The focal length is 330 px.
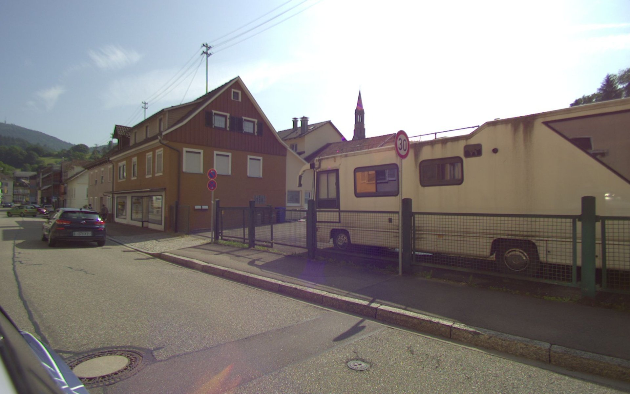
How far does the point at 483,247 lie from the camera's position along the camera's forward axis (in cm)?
692

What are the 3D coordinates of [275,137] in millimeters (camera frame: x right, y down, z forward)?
(-2465, -4110, 23505)

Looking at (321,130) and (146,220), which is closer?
(146,220)

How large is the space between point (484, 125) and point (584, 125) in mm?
1603

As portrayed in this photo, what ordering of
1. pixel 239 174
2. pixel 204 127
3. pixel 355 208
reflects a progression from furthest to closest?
1. pixel 239 174
2. pixel 204 127
3. pixel 355 208

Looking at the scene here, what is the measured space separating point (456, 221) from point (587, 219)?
2210 mm

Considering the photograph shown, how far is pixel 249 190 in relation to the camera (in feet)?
72.4

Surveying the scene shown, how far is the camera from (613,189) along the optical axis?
546cm

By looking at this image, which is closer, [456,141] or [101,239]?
[456,141]

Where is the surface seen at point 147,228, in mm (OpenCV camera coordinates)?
(-10323, 2002, 20811)

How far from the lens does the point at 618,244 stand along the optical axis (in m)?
5.42

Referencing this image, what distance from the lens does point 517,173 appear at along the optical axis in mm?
6394

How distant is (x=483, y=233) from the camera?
22.6 feet

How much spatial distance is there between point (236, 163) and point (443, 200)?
52.9 feet

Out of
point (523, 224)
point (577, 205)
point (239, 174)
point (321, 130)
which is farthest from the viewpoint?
point (321, 130)

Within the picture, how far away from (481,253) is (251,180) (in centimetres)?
1717

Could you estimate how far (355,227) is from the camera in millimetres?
9248

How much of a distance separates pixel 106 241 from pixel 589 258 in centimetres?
1402

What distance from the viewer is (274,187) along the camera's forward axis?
77.0ft

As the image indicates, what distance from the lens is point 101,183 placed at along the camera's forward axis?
1254 inches

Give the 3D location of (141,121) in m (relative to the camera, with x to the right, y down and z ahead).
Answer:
(-11.94, -5.08, 23.16)

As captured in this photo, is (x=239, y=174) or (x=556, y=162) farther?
(x=239, y=174)

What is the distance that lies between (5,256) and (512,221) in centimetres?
1327
